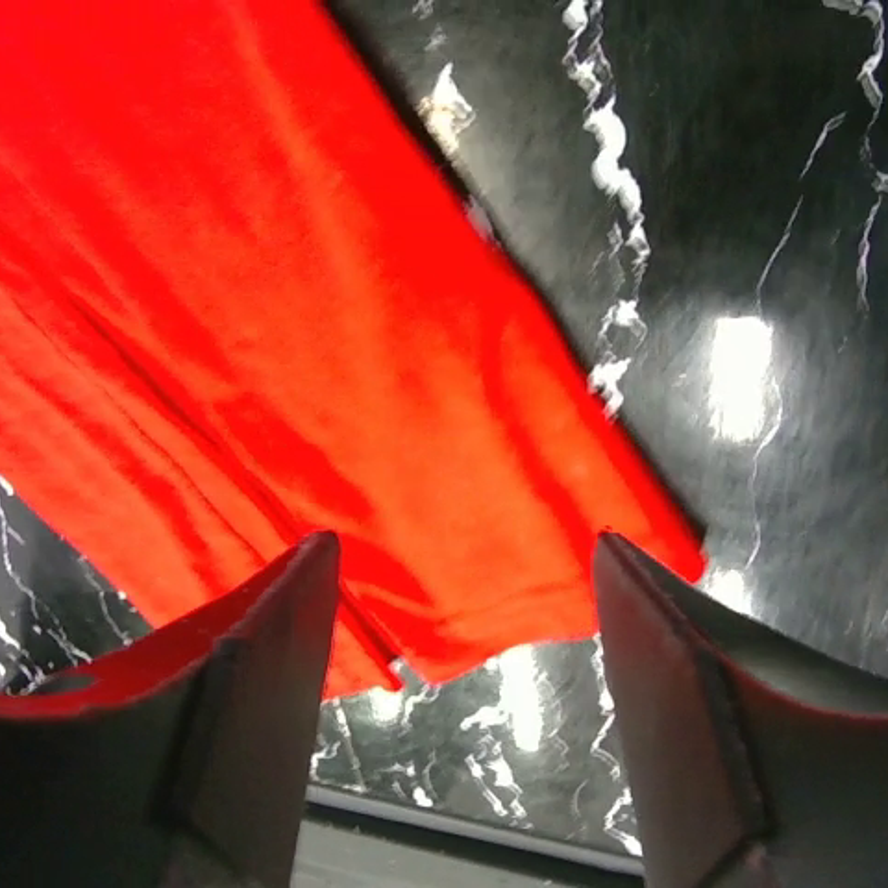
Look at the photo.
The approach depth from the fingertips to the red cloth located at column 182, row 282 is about 4.2 in.
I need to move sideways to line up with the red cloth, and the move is 3.5 in left.
